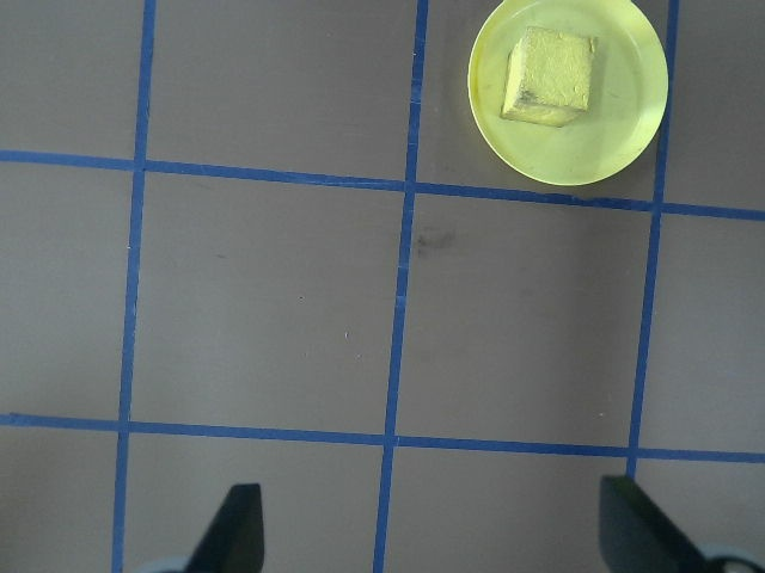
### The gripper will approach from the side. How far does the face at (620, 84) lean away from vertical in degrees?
88 degrees.

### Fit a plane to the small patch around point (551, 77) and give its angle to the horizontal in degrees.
3 degrees.

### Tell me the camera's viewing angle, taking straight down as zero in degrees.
5 degrees.

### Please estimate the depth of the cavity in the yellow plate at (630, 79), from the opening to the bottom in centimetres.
1.4cm.

